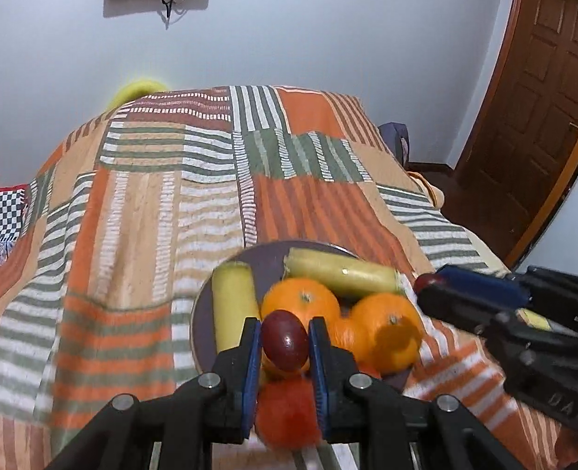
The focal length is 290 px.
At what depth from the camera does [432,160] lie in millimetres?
1959

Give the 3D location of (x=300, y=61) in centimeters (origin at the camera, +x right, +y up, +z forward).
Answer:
(5.4, 80.1, 114.7)

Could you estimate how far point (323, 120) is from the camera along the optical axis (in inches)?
20.95

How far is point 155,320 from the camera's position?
0.727 feet

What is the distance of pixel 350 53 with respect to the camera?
1190mm

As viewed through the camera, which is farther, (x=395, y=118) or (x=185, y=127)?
(x=395, y=118)

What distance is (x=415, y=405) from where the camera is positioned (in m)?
0.064

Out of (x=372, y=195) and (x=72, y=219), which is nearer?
(x=72, y=219)

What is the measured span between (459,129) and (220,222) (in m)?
2.218

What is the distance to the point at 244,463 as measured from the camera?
0.148 meters

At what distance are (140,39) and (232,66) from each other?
417 mm

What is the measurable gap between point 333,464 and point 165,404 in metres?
0.158

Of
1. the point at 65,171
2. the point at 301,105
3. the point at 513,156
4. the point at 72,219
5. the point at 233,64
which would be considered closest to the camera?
the point at 72,219

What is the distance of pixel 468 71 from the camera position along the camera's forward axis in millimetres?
1456

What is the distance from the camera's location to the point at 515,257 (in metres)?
1.027

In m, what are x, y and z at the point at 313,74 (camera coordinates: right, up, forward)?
(0.117, 0.767, 1.213)

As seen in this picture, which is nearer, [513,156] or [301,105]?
[301,105]

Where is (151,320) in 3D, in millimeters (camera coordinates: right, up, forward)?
(-121, -73, 223)

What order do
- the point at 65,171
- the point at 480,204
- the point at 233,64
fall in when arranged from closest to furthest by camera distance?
the point at 65,171 < the point at 233,64 < the point at 480,204

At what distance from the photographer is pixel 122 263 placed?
25.3cm

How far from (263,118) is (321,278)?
1.154 feet

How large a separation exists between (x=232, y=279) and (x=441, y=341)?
204 mm

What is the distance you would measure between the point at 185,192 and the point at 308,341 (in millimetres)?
286
